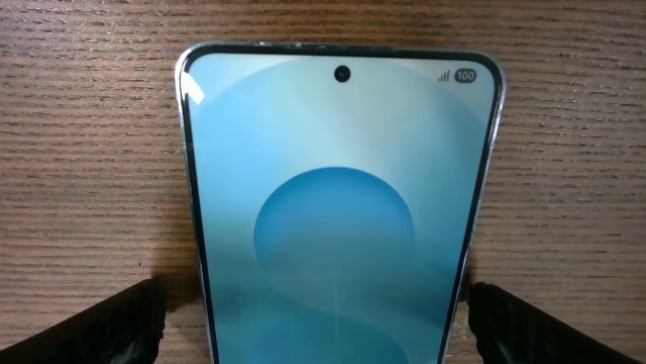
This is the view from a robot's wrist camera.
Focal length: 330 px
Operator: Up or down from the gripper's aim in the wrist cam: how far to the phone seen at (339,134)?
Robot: In the wrist view, the vertical jog that puts the tool tip in line with the phone seen at (339,134) is 49 millimetres up.
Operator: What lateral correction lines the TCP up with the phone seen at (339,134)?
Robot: The lateral move that lines the hand up with the phone seen at (339,134) is 5 millimetres to the right.
